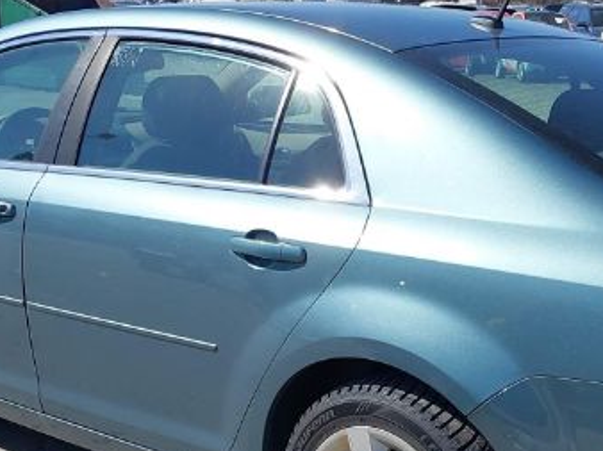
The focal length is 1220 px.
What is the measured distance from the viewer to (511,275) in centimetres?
281

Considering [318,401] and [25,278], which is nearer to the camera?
[318,401]

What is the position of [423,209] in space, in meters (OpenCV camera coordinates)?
(0.31, -0.04, 3.06)

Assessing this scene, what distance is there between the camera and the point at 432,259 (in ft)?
9.71

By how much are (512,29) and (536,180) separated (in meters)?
1.17

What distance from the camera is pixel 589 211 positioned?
2.81 metres

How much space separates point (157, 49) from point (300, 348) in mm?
1187

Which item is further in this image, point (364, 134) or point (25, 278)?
point (25, 278)

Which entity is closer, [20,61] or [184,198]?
[184,198]

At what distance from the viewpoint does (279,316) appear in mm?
3250

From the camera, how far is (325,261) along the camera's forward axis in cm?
317

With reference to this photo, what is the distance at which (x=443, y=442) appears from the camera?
2.90 meters

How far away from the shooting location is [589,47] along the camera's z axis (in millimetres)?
3987

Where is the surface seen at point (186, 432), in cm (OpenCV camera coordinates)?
(-34, 61, 361)

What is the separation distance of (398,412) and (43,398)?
1.53 metres

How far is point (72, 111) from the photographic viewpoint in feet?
13.3

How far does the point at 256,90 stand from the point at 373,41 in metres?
0.37

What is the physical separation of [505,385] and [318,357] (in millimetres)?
569

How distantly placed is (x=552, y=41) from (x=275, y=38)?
95 centimetres

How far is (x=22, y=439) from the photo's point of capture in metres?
4.89

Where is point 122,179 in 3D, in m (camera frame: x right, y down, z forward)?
(-0.54, -0.13, 3.79)
